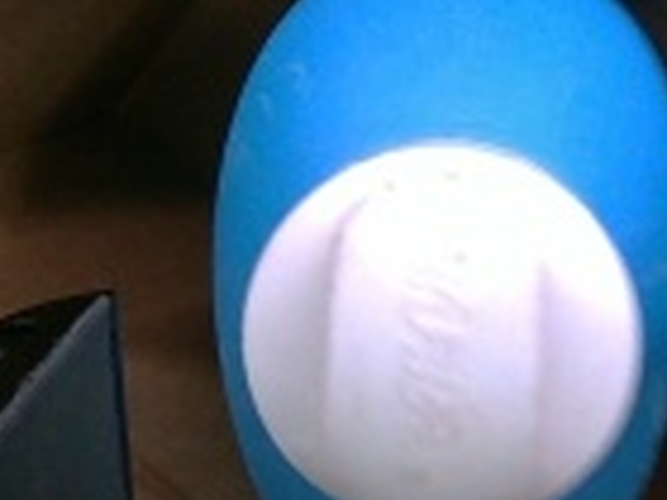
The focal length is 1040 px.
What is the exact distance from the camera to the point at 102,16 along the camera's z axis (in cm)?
19.3

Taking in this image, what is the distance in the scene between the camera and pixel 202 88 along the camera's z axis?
275mm

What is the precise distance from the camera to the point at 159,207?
0.774 ft

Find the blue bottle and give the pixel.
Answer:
(454, 359)

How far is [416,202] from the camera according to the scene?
0.299 feet

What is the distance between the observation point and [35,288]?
164 millimetres

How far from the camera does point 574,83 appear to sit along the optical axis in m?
0.102

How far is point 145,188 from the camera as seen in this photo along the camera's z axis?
0.239 m
